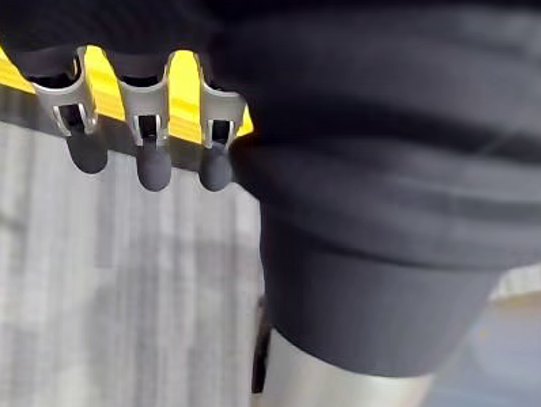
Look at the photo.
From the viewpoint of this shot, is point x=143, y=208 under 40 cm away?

no

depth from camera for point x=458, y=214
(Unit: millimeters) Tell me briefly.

Measured from the camera, point x=458, y=214 is 65 mm away.

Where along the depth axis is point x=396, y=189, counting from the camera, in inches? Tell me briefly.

The distance from the camera to point x=396, y=189 is 2.5 in.

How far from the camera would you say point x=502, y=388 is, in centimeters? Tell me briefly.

From the viewpoint of this photo, point x=502, y=388 is 40.8 cm away.

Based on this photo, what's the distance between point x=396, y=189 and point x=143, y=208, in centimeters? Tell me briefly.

distance from point x=396, y=189 to point x=143, y=208 is roughly 62.2 cm

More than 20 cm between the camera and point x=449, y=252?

no

